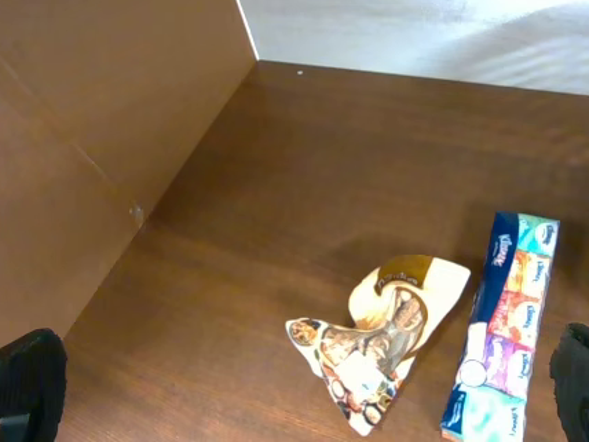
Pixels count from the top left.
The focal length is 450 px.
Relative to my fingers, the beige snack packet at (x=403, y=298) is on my right.
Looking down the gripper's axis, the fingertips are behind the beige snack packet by 34.5 centimetres.
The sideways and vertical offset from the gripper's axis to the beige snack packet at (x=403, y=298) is 8.6 centimetres to the right and 26.5 centimetres down.
